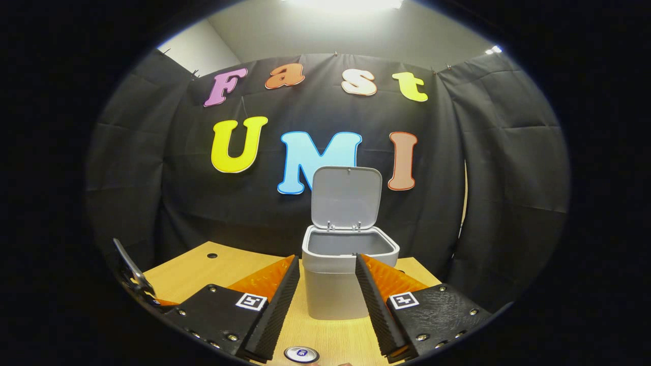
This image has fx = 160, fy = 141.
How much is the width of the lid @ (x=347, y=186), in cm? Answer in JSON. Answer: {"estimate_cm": 19}
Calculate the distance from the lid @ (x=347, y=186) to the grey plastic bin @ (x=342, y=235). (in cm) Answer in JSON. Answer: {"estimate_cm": 16}
